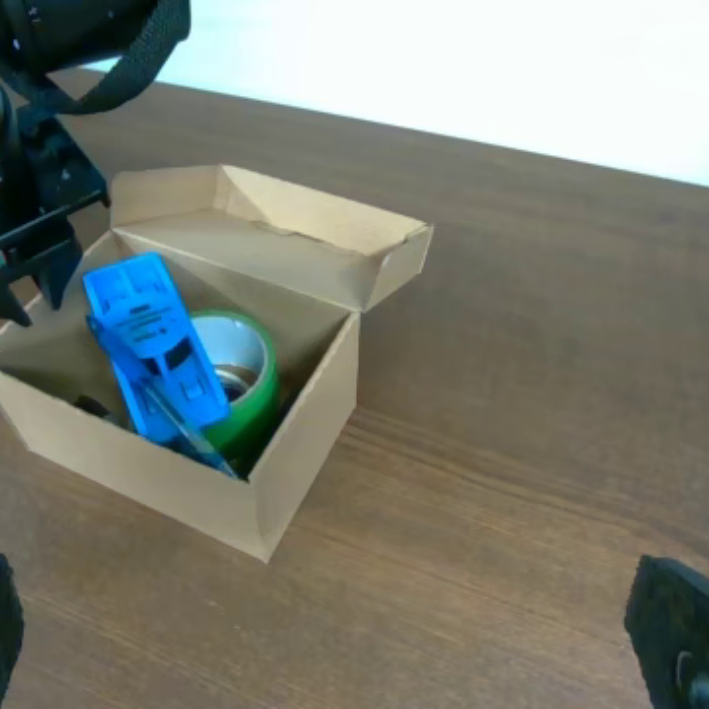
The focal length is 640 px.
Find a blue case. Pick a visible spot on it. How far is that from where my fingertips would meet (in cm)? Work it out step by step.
Where the fingertips would meet: pixel (327, 587), depth ≈ 9.5 cm
Blue case: pixel (130, 292), depth ≈ 41.3 cm
Forward = object depth − fingertip depth = 41.3 − 9.5 = 31.8 cm
Right of the fingertips ≈ -12.8 cm
Down from the fingertips ≈ -7.3 cm
Distance = √(forward² + right² + down²) = √(31.8² + (-12.8)² + (-7.3)²) = 35.0 cm
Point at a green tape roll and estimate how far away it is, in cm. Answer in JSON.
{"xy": [237, 341], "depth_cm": 43.2}
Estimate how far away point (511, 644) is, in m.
0.365
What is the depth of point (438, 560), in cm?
39.8
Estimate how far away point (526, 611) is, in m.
0.378
